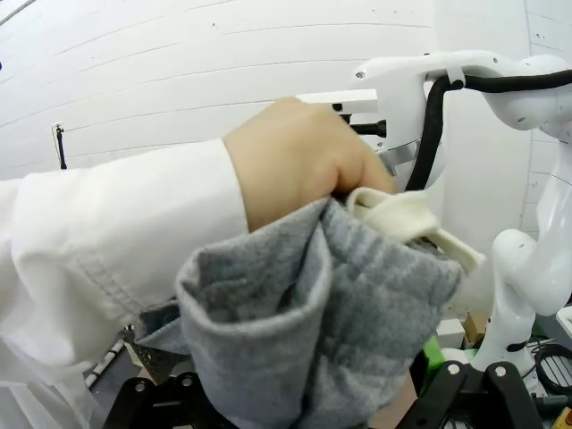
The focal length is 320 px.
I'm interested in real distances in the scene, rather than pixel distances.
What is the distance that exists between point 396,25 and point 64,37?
6.835 ft

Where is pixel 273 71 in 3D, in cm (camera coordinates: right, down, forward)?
(-5.8, -78.4, 159.7)

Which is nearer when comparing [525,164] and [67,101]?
[525,164]

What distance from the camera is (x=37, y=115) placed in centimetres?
176.3

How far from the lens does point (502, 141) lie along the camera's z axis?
1.439m

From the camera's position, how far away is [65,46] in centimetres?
157.8

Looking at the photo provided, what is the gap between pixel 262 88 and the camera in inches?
64.14

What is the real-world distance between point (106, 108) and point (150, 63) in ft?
1.329

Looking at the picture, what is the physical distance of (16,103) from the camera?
68.56 inches

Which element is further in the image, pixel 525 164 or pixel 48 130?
pixel 48 130

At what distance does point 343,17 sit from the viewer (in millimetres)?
1473

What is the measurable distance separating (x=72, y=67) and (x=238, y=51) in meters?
1.143

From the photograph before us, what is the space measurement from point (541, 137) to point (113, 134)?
8.349ft

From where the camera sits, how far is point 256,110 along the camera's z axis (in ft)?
5.460

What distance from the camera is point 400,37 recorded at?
1467 mm

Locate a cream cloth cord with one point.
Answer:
(402, 214)

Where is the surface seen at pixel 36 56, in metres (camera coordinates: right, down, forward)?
(-1.784, -1.162, 1.604)
